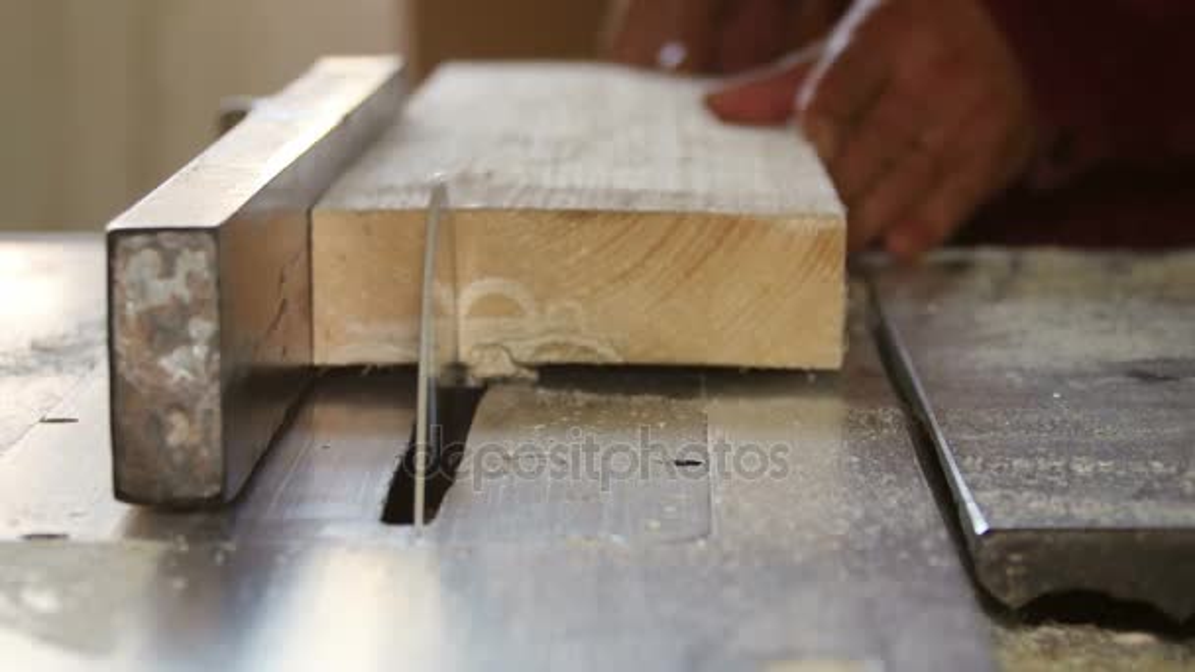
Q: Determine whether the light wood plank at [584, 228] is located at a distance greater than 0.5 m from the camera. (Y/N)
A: Y.
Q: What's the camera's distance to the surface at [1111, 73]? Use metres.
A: Approx. 0.869 m.
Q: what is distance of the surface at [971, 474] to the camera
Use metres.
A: Approx. 0.574 m.
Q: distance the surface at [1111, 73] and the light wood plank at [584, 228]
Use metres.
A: Approx. 0.307 m.
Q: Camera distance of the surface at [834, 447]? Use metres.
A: Approx. 0.607 m.
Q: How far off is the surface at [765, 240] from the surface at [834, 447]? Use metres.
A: Approx. 0.067 m.
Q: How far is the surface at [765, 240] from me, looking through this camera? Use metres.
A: Approx. 0.643 m.
